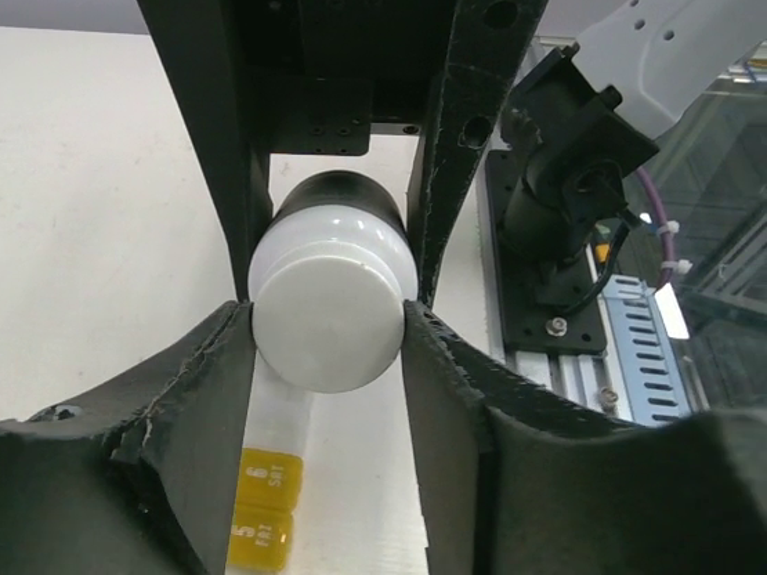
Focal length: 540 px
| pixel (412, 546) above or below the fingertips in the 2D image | below |
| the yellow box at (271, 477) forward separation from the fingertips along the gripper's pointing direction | 0.4 in |
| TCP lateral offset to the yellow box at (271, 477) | 1.2 in left |
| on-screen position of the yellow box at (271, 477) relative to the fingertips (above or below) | below |
